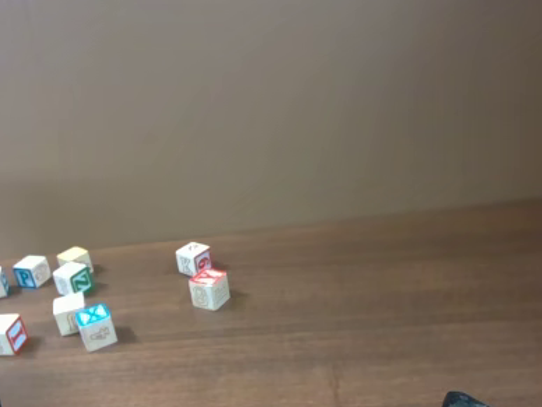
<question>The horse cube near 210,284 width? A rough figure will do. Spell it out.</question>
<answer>four centimetres</answer>
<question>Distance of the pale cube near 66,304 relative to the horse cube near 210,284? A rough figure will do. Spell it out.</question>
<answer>fifteen centimetres</answer>
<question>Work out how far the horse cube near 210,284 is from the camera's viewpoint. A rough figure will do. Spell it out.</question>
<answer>forty-six centimetres</answer>
